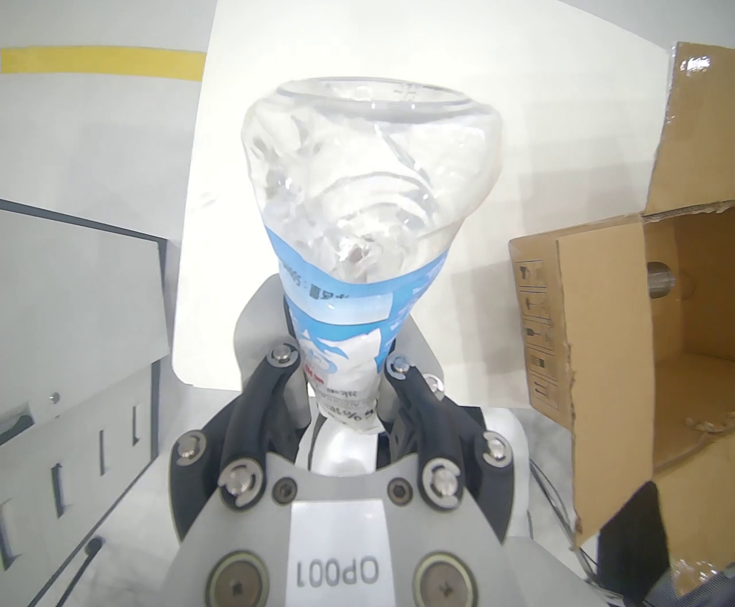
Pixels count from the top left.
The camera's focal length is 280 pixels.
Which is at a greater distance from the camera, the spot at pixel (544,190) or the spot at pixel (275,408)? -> spot at pixel (544,190)
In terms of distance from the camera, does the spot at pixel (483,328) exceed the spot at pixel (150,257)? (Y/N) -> N
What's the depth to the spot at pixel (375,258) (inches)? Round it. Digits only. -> 3
